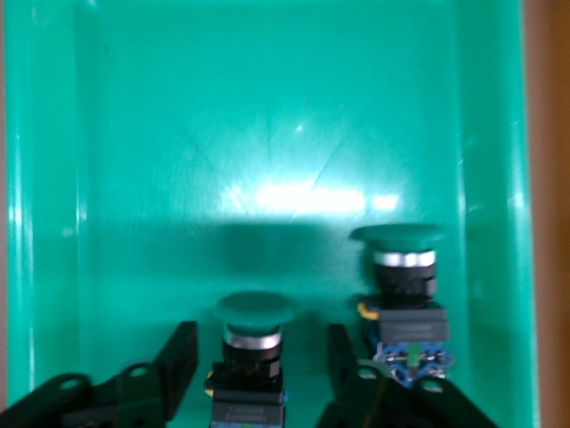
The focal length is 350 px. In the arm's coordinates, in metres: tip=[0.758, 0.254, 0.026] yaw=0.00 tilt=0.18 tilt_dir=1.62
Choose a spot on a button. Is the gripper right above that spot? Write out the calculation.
Button: at (255, 315)
Spot straight below the gripper: (264, 341)
Offset right in the picture ≈ -0.004 m
Offset up in the picture ≈ 0.012 m
Picture right, in the arm's axes = (cos(yaw), sin(yaw)) = (cos(0.00), sin(0.00)) = (1.000, 0.000)
Picture up, in the arm's axes = (-sin(yaw), cos(yaw)) = (0.000, 1.000)
Move = offset right × picture right + offset up × picture up = -0.004 × (1.000, 0.000) + 0.012 × (0.000, 1.000) = (-0.004, 0.012) m
Goal = tip + move = (0.758, 0.254) + (-0.004, 0.012) = (0.754, 0.266) m
Length of the move = √((-0.004)² + 0.012²) = 0.013 m
Lined up (within 0.02 m)? 0.013 < 0.02, so yes
